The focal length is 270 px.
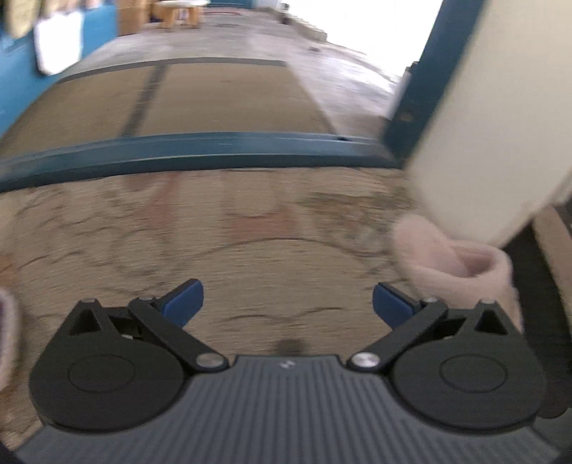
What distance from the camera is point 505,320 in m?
0.067

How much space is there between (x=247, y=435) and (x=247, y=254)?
0.249 m

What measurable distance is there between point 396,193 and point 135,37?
1429 millimetres

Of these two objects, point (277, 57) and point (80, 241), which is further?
point (277, 57)

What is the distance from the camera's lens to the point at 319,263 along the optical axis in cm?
29.3

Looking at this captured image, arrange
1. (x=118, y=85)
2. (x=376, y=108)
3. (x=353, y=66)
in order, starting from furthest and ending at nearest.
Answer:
(x=353, y=66)
(x=376, y=108)
(x=118, y=85)

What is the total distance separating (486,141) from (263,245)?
32.2 centimetres

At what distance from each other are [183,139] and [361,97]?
619 mm

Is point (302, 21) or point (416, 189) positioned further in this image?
point (302, 21)

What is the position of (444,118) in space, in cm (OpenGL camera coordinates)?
(24.0, 16.0, -33.9)

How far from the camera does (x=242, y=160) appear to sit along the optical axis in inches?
14.25

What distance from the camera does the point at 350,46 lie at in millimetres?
1277

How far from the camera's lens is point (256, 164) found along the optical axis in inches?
14.67

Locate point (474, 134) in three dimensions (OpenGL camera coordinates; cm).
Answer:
(25.9, 12.2, -28.9)

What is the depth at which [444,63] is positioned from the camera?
29.6 centimetres

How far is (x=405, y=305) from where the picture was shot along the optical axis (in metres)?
0.096

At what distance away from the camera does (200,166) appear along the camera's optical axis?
0.347 meters

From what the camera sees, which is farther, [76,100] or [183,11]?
[183,11]

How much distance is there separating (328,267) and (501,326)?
9.07 inches

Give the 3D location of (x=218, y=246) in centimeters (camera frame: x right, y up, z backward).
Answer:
(-7.6, -2.7, -28.2)

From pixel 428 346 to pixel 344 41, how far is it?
1636 millimetres

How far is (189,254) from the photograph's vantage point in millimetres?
269

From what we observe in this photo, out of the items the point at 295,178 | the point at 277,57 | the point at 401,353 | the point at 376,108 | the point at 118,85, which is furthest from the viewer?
the point at 277,57
